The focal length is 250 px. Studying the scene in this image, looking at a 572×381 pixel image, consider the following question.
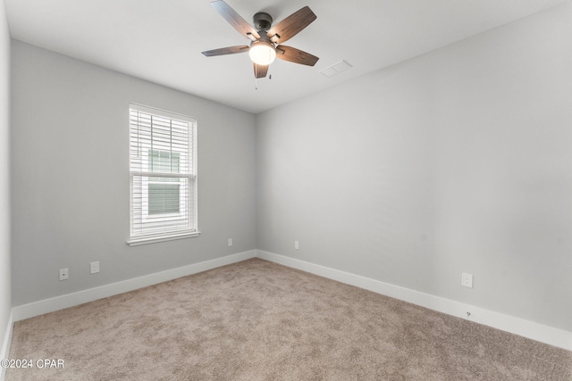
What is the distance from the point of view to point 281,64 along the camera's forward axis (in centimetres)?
279

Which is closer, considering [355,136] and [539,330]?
[539,330]

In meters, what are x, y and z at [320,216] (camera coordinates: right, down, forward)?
(0.49, 0.37, 3.55)

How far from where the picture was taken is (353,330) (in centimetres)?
214

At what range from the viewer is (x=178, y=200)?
358cm

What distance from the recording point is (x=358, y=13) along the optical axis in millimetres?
2008

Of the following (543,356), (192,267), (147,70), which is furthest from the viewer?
(192,267)

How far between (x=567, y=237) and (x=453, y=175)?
0.89 meters

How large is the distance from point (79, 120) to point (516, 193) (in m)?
4.23

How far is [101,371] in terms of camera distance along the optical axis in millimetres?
1660

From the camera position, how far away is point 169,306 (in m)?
2.60

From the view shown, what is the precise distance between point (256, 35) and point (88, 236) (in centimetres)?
268

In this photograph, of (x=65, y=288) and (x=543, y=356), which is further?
(x=65, y=288)

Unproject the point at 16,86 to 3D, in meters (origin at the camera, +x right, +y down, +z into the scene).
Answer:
(-2.49, -0.97, 2.31)

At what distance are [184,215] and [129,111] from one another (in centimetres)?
152

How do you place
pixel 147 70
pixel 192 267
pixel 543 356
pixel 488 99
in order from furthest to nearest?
pixel 192 267, pixel 147 70, pixel 488 99, pixel 543 356

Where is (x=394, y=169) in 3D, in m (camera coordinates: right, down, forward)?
(1.22, -0.24, 2.80)

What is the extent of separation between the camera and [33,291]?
2.38 meters

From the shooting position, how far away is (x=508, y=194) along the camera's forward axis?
2123mm

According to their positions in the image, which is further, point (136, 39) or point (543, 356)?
point (136, 39)

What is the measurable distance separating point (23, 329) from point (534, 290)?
425cm

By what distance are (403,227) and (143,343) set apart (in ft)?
8.68

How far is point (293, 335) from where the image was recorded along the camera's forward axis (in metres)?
2.08
